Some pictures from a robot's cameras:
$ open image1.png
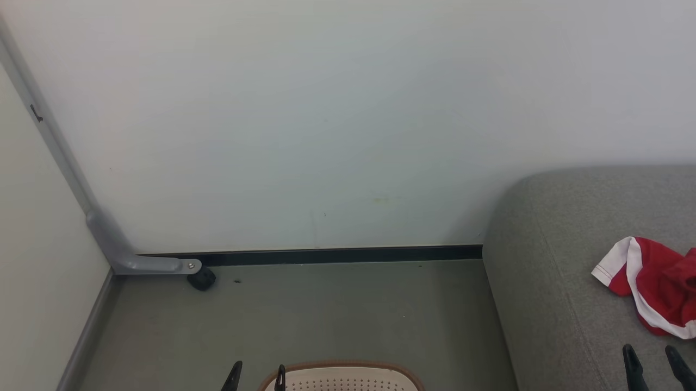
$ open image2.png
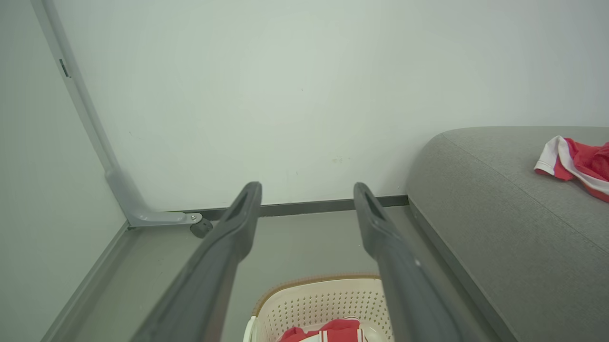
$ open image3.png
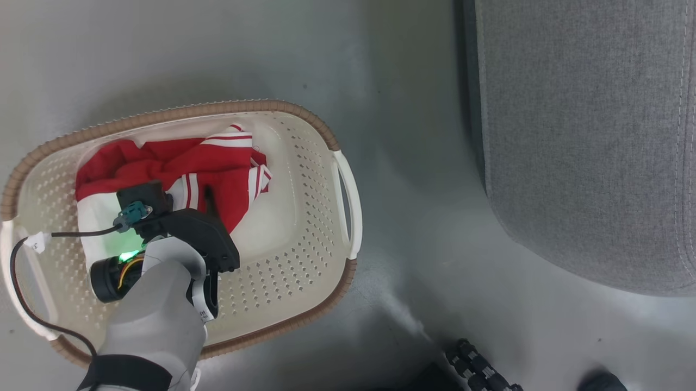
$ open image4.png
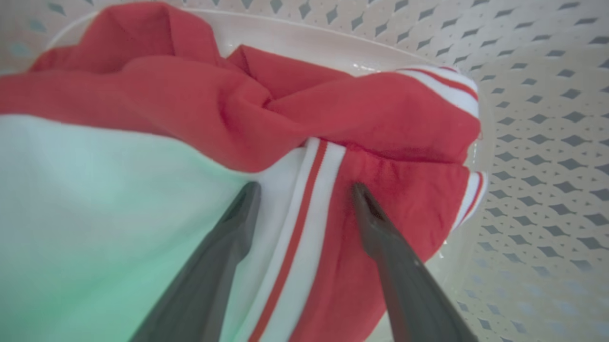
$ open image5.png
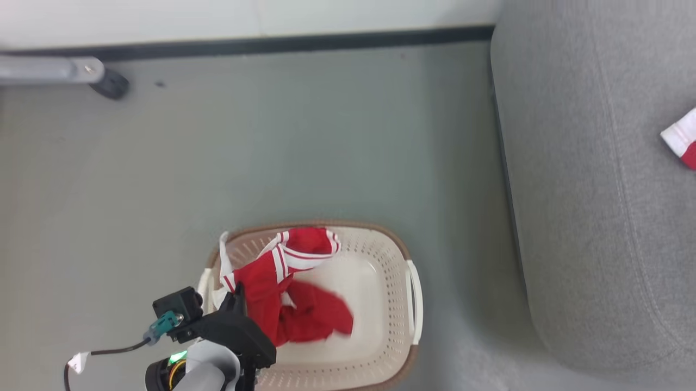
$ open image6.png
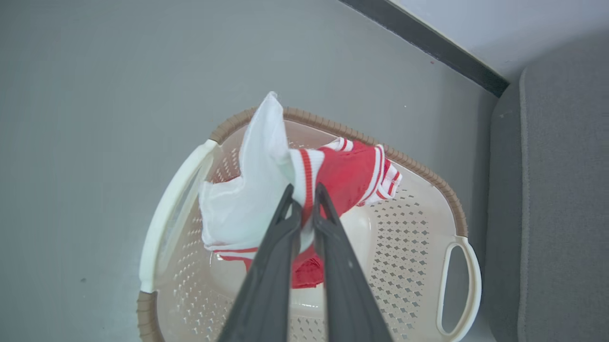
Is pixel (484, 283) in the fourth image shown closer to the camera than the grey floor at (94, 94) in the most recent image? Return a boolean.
True

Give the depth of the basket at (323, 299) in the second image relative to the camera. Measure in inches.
18.5

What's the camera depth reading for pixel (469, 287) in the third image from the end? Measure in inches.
5.8

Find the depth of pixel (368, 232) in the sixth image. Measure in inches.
14.6

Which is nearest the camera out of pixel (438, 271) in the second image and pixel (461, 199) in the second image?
pixel (461, 199) in the second image

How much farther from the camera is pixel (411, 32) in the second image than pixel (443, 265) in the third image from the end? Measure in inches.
14.8

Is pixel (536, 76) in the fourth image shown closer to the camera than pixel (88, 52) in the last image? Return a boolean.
True

